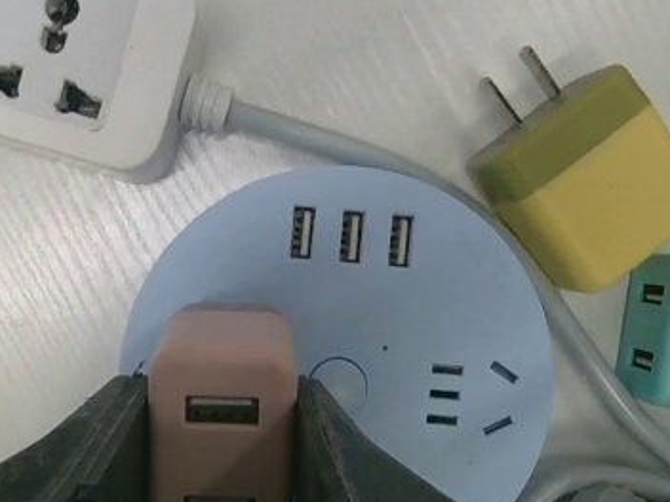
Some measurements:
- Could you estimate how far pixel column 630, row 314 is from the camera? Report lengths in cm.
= 21.5
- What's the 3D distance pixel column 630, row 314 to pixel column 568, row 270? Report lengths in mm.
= 31
